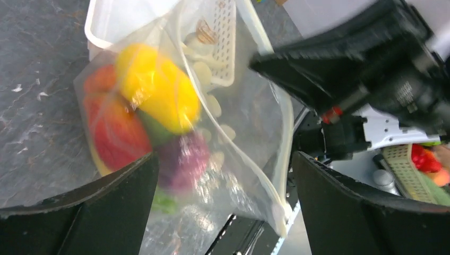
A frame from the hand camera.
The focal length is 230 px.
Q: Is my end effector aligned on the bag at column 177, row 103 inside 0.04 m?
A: No.
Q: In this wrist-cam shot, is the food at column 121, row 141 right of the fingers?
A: No.
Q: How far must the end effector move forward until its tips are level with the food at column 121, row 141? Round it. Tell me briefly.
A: 0.06 m in the pointing direction.
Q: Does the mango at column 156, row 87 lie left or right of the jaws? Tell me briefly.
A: left
